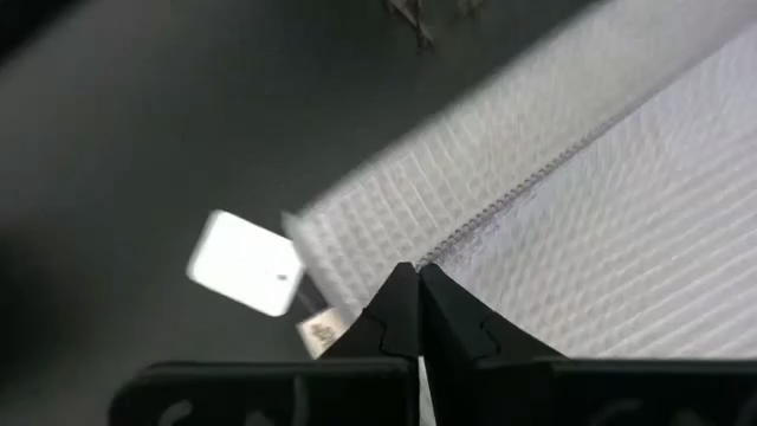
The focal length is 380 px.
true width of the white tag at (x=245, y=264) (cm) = 3.5
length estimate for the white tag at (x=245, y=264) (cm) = 5.2
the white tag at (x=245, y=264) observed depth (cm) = 17.8
